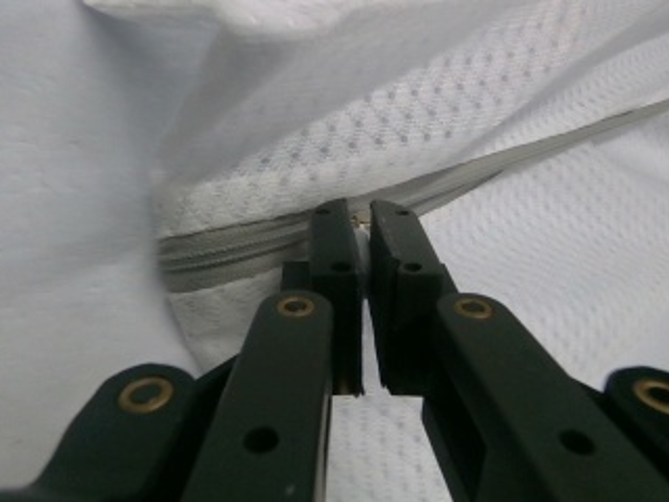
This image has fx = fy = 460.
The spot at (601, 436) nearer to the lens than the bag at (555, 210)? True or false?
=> True
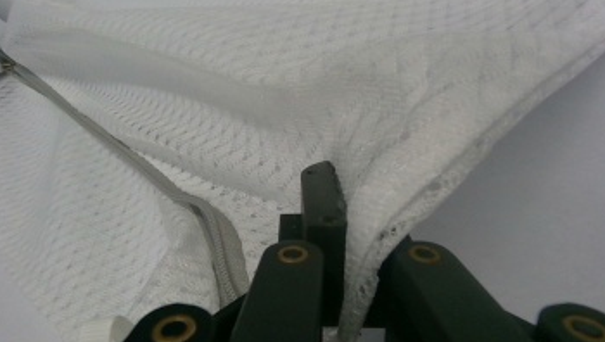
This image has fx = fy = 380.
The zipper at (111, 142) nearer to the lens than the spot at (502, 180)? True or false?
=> False
